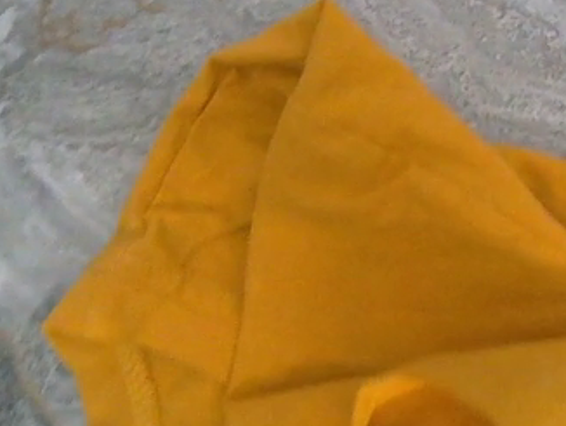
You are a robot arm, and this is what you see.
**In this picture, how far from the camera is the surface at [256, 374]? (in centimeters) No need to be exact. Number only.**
19

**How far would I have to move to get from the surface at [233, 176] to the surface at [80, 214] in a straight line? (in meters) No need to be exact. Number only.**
0.05

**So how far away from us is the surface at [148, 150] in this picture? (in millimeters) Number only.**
206

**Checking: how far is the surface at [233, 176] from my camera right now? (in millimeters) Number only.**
196

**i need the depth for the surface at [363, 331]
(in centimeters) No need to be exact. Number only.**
18

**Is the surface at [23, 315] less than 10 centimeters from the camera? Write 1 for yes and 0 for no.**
0

